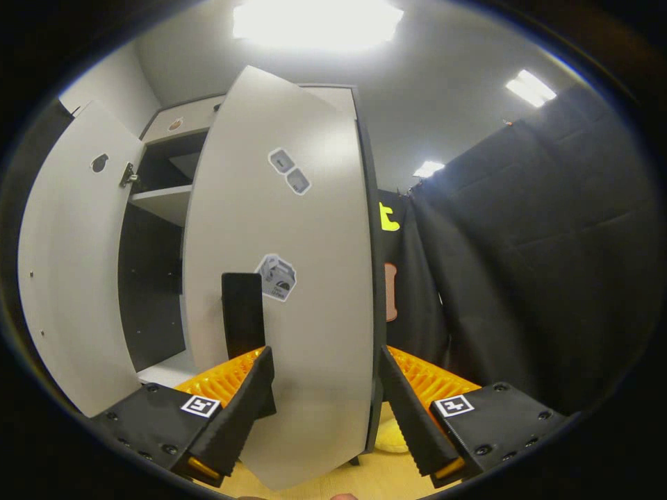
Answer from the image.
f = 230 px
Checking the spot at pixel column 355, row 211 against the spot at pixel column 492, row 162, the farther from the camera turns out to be the spot at pixel column 492, row 162.
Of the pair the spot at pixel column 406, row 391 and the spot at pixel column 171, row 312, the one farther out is the spot at pixel column 171, row 312.
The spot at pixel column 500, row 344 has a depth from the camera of 657 millimeters.
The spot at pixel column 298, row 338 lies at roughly 219 millimeters from the camera.
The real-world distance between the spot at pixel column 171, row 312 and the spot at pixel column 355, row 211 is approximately 579 millimeters.
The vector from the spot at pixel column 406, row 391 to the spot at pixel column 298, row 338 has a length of 158 millimeters.
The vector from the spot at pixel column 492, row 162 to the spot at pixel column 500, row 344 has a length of 897 millimeters.
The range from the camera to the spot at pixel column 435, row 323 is 978 millimeters.
